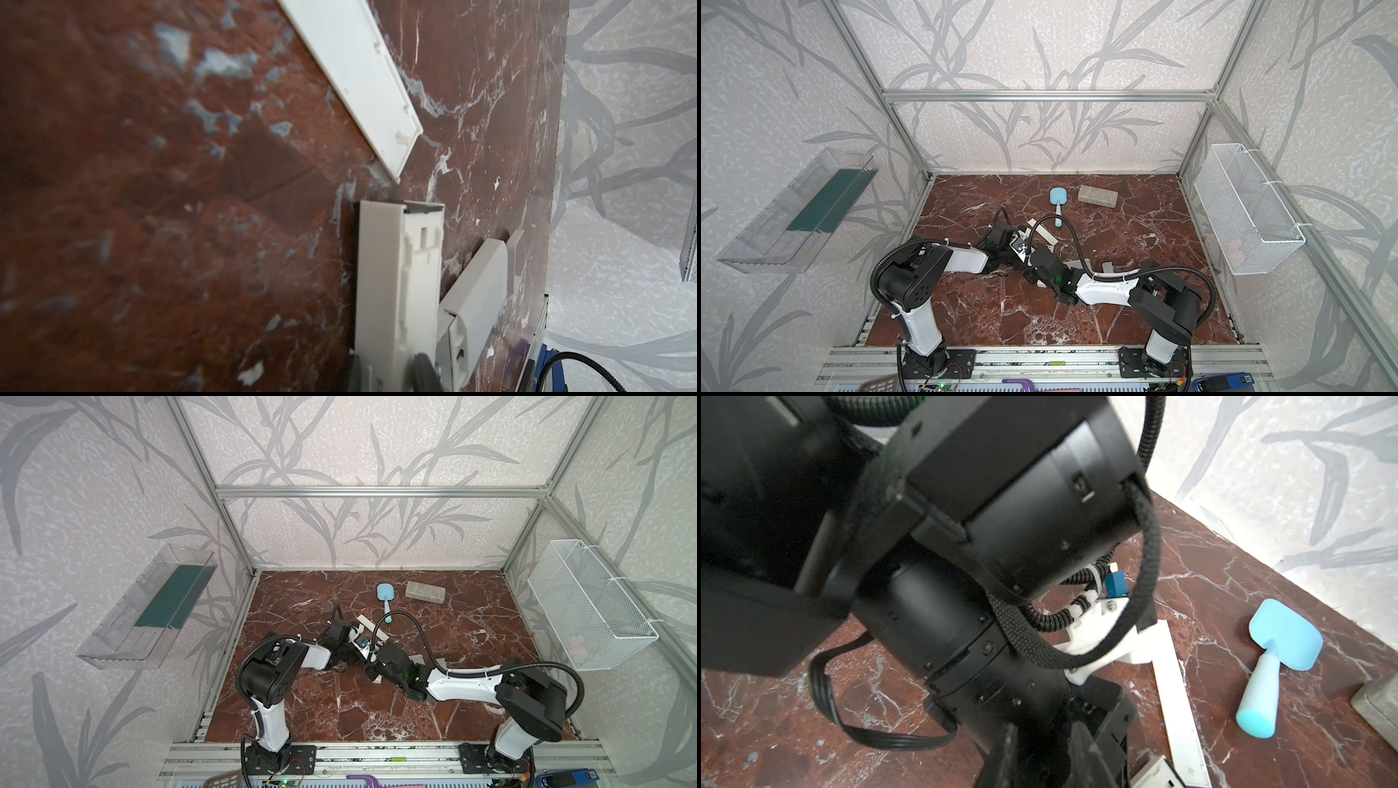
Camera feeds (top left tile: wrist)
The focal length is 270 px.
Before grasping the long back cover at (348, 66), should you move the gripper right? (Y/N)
N.

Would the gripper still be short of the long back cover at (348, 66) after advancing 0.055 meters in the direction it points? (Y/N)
N.

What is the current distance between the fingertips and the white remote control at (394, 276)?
35 millimeters.

